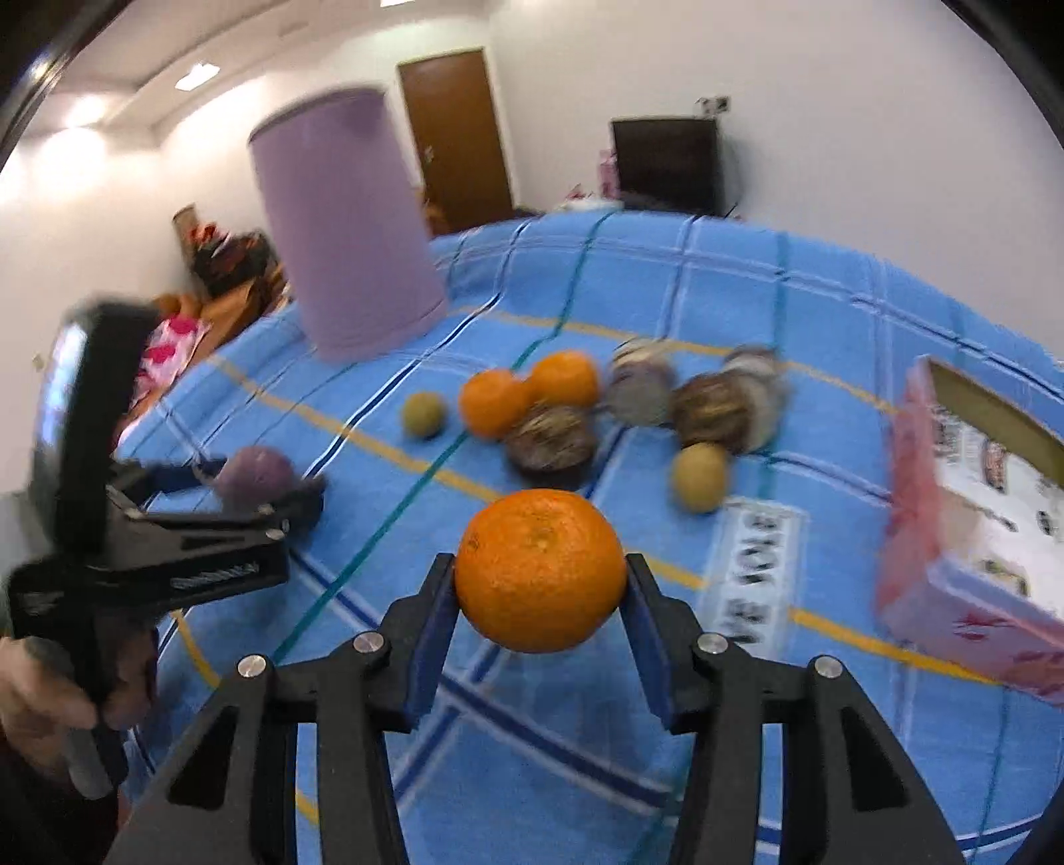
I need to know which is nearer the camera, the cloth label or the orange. the orange
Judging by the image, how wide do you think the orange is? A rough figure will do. 2 inches
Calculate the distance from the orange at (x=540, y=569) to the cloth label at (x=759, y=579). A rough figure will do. 4 inches
